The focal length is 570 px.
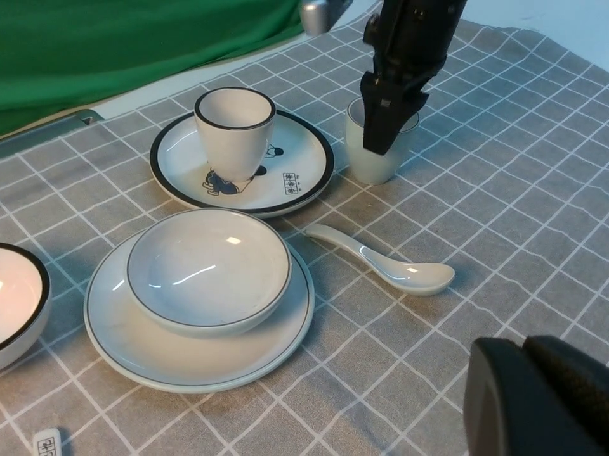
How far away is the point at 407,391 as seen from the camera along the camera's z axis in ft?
1.41

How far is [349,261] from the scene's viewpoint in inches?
20.62

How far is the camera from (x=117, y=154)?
2.001ft

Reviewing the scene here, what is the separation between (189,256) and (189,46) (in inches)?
14.89

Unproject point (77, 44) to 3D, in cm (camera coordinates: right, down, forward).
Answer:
(-25.0, -20.2, 63.1)

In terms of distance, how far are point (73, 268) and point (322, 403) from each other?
0.794 feet

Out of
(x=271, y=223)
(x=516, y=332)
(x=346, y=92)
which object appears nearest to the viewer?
(x=516, y=332)

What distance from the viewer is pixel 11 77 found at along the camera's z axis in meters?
0.59

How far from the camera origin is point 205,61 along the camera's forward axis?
2.523 feet

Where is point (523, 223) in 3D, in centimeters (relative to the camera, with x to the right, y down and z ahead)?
(22.1, -0.5, 58.7)

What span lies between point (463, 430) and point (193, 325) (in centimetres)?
20.6

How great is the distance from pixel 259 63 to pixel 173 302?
17.69 inches

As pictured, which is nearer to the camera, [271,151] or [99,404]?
[99,404]

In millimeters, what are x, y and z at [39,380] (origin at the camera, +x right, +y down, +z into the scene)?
(-191, 110, 408)

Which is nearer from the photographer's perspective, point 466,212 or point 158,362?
point 158,362

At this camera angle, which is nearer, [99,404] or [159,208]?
[99,404]

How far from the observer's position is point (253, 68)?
0.77 m

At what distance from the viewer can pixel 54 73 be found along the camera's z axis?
627 millimetres

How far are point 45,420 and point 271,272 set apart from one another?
0.629ft

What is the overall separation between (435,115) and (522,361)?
657 mm

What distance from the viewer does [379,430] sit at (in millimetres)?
405

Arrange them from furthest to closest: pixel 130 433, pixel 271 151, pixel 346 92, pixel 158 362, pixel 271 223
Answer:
pixel 346 92, pixel 271 151, pixel 271 223, pixel 158 362, pixel 130 433

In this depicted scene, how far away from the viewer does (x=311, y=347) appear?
1.479 feet
